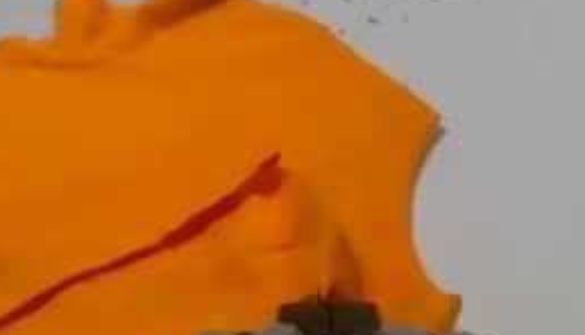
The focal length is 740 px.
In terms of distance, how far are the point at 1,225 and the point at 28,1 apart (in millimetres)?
273

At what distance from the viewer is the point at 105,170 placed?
35.1cm

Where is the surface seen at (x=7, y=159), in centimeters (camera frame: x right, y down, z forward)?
(-14.2, -0.4, 37.0)

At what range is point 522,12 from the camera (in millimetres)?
431

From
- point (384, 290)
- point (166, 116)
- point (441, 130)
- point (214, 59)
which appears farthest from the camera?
point (214, 59)

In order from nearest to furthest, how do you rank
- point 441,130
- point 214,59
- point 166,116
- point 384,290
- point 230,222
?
point 384,290 < point 230,222 < point 441,130 < point 166,116 < point 214,59

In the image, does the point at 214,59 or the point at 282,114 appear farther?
the point at 214,59

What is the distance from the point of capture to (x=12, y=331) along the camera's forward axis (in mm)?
270

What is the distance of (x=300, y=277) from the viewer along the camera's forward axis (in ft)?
0.906

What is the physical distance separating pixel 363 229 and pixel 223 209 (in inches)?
2.48

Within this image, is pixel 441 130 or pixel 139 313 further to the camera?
pixel 441 130

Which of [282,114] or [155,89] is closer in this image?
[282,114]

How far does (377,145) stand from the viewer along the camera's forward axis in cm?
33.3

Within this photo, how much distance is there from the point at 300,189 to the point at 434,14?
182mm

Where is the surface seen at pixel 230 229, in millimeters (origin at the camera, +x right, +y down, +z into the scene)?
(-26, 25, 304)

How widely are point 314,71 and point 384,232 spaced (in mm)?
133

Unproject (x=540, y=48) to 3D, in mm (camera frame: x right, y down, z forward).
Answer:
(132, -64, 394)

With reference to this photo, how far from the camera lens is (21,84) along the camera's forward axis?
43.1 cm

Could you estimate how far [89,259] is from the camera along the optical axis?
299 mm

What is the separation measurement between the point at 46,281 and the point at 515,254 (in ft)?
0.588

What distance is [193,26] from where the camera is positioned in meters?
0.470

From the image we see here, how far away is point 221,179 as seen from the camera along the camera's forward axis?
0.329 m

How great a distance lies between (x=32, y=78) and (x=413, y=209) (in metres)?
0.254
